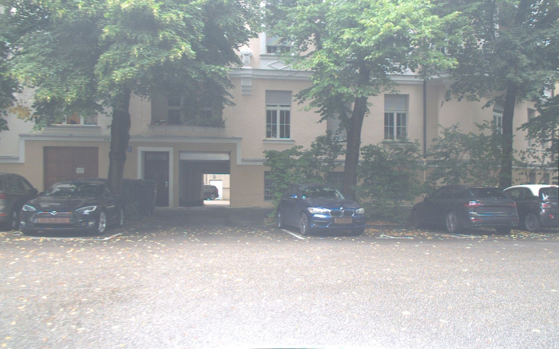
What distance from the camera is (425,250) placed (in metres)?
9.65

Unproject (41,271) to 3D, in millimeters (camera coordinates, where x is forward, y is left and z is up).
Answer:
(7349, 3790, -1491)

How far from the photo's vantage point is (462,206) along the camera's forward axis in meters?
13.7

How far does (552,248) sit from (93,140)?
62.9ft

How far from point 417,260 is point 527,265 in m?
1.81

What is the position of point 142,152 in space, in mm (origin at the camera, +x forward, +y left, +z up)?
(22399, 6763, 851)

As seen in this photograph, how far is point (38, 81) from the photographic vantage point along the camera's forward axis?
10.5 meters

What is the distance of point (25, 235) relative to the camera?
12.1 metres

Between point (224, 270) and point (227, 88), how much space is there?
45.3 feet

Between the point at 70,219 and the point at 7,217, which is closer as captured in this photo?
the point at 70,219

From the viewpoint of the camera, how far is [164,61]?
10143 millimetres

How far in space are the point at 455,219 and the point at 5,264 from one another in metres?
11.6

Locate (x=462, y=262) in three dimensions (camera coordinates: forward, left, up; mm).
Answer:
(8374, -3182, -1539)

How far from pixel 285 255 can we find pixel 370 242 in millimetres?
2788

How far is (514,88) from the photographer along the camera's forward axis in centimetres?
1819

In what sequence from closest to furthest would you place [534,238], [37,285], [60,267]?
[37,285], [60,267], [534,238]

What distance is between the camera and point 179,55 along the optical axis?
1007 centimetres

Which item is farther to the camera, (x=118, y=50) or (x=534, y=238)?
(x=534, y=238)

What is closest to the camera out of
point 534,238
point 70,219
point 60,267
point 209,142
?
point 60,267

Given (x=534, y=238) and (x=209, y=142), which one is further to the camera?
(x=209, y=142)

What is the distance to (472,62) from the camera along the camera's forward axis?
19953mm

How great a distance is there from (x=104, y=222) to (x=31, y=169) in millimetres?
11472

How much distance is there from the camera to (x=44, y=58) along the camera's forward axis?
11111 millimetres
